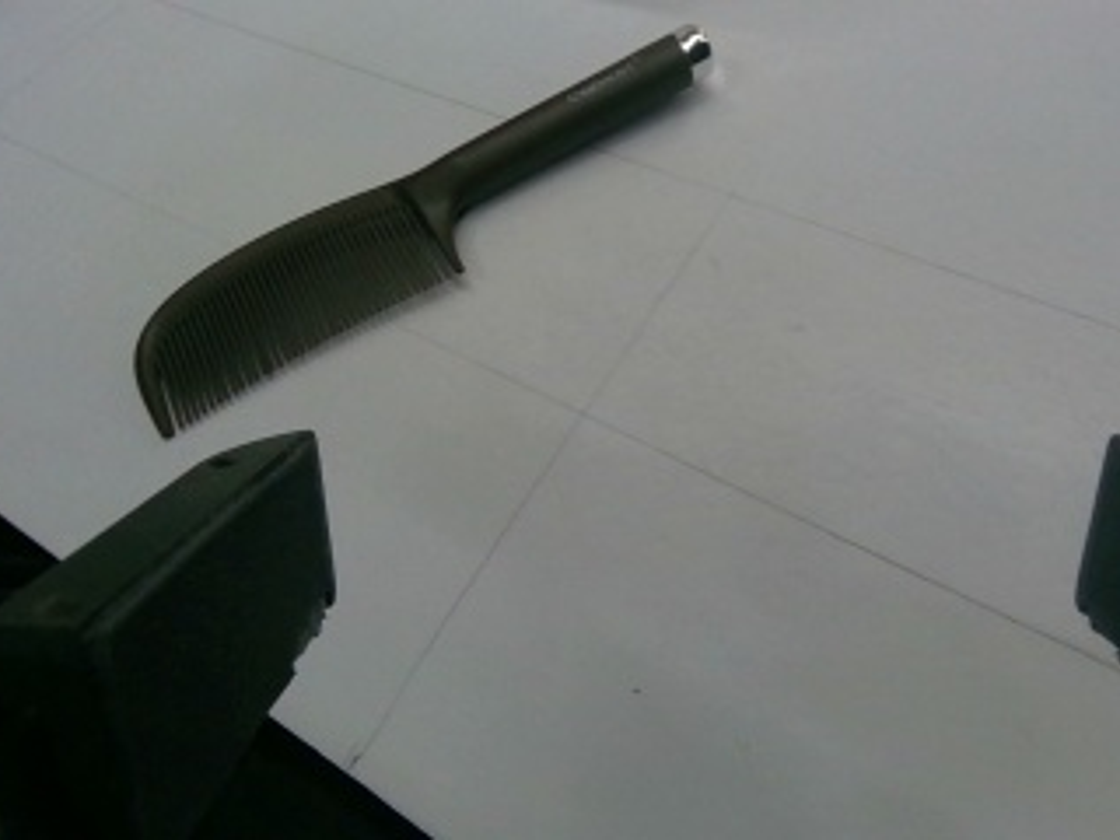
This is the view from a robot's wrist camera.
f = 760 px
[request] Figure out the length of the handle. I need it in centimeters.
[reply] 11.2 centimeters
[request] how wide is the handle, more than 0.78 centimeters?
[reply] yes
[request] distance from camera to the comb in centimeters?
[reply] 24.6 centimeters
